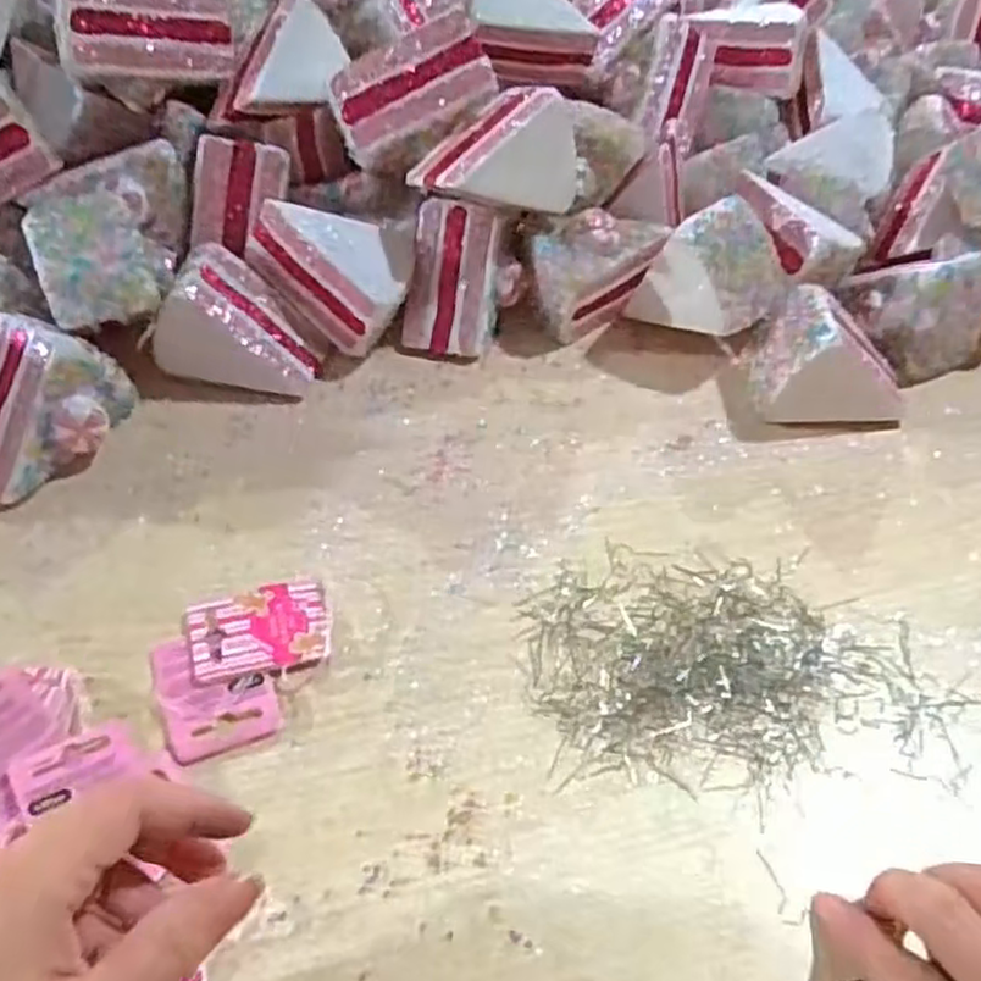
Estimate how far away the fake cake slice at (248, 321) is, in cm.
49.2
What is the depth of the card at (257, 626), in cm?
41.3
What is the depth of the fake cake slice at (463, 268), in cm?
52.9
